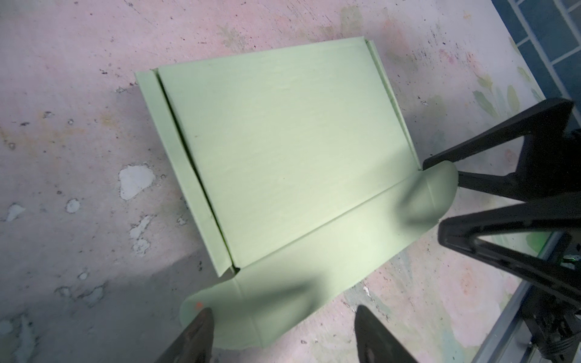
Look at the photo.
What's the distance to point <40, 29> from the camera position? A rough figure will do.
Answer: Roughly 128mm.
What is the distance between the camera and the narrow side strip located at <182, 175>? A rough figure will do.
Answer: Roughly 97mm.
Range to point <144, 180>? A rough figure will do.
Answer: Roughly 129mm.
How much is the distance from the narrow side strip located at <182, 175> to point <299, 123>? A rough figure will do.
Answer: Roughly 71mm.
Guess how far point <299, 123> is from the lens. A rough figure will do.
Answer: Roughly 124mm.
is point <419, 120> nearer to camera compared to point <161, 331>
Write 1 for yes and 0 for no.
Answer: 0
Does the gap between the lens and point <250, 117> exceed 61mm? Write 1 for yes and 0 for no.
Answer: 1
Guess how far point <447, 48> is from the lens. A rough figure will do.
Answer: Roughly 288mm.
